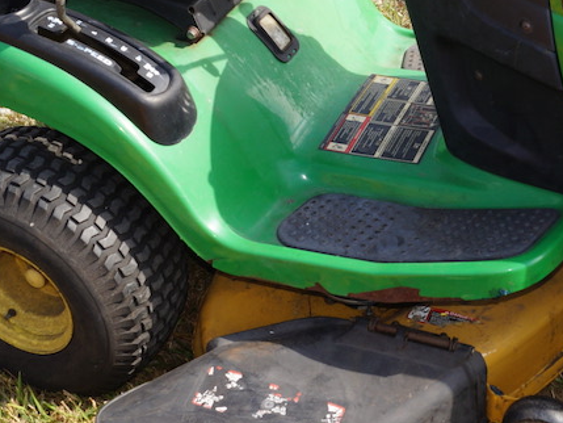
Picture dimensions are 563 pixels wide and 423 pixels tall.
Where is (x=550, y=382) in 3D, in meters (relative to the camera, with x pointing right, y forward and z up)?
(0.68, 2.83, -0.43)

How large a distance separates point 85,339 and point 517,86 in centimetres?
118

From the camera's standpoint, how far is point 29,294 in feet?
9.91

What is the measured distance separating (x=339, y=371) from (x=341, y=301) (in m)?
0.16

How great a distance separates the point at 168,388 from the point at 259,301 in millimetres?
373

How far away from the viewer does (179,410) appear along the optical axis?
2.54m

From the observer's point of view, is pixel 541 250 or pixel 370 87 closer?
pixel 541 250

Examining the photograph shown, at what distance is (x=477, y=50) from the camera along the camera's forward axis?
2.41 m

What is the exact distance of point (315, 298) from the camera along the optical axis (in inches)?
112

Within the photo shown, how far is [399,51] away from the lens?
10.8 feet

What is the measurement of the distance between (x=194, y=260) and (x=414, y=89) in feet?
2.65

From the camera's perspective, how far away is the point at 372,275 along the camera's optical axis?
251 centimetres

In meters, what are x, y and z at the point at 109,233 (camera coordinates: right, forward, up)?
(-0.39, 2.68, -0.05)

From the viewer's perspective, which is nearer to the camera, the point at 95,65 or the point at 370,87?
the point at 95,65

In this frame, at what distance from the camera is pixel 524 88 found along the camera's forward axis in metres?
2.40

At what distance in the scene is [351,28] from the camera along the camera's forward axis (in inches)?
128

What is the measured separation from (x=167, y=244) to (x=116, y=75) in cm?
44

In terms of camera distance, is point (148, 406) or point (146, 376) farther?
point (146, 376)

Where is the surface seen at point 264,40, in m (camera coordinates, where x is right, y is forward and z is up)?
(-0.04, 2.96, 0.45)

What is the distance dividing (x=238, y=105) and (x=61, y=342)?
0.73 m

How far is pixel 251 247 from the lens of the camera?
103 inches
